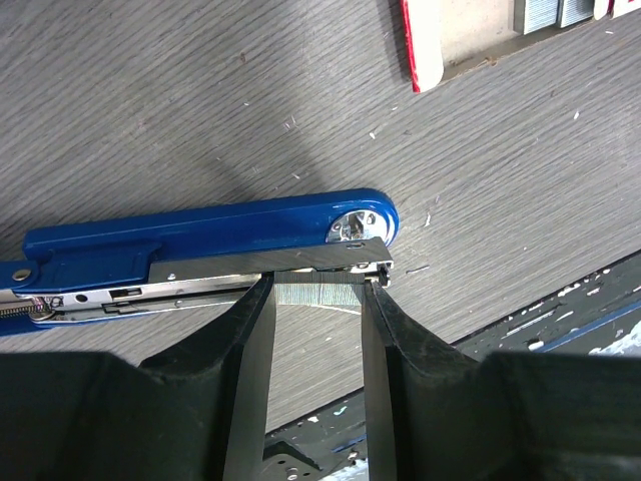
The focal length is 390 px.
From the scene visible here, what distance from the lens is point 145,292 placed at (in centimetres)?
14.6

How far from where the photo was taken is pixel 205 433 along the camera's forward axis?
0.199 feet

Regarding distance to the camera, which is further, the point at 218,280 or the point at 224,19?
the point at 218,280

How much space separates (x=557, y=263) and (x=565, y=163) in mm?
76

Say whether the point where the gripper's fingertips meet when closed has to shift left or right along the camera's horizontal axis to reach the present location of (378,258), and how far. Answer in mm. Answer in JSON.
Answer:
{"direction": "right", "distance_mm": 25}

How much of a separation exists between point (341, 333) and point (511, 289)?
11.1cm

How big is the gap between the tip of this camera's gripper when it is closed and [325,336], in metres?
0.093

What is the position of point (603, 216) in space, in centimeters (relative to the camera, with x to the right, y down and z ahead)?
(16.2, -1.4, 22.2)

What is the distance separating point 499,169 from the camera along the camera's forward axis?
183 millimetres

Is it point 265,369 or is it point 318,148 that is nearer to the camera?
point 265,369

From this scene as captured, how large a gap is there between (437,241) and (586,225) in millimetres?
95

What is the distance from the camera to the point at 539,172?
19.0 centimetres

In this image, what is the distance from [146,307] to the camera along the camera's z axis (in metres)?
0.150

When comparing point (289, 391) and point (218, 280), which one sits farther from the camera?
point (289, 391)

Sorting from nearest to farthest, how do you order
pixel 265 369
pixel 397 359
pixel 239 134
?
1. pixel 397 359
2. pixel 265 369
3. pixel 239 134

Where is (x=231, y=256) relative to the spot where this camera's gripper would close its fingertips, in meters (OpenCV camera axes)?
(-0.033, -0.011, 0.006)

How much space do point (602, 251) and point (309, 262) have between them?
20.0cm

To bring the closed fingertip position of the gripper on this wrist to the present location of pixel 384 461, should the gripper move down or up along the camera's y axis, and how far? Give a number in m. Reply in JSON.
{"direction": "down", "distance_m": 0.032}

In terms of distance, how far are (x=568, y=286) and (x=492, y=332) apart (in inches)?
2.28

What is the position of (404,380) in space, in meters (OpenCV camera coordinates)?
(0.015, 0.024, 0.068)

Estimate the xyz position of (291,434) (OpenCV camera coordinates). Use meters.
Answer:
(-0.022, 0.148, 0.302)

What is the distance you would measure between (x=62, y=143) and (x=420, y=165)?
0.138 m

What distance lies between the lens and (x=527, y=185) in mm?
194

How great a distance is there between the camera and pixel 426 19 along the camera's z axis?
0.123 meters

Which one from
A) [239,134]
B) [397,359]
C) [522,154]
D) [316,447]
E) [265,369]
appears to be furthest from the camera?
[316,447]

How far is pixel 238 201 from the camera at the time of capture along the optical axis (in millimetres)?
163

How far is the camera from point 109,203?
0.494 feet
